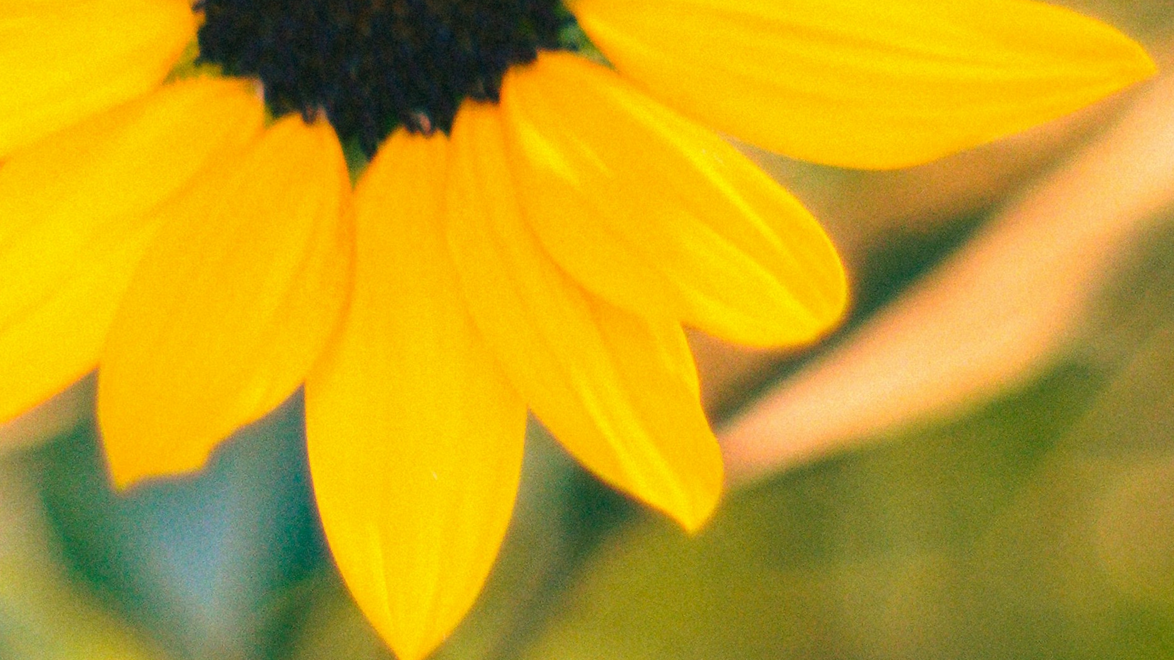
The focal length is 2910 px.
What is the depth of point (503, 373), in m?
0.139
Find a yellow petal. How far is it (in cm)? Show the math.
Position in the image: (852, 61)
Endpoints: (578, 17), (1139, 82)
Span in the image = sqrt((1139 - 578)**2 + (82 - 17)**2) = 565 px
Physical span ~ 2.6 cm
Distance from the camera = focal length * physical span / span in the image = 2910 * 2.6 / 565 = 13.4 cm
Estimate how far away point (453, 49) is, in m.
0.148
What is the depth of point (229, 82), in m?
0.149
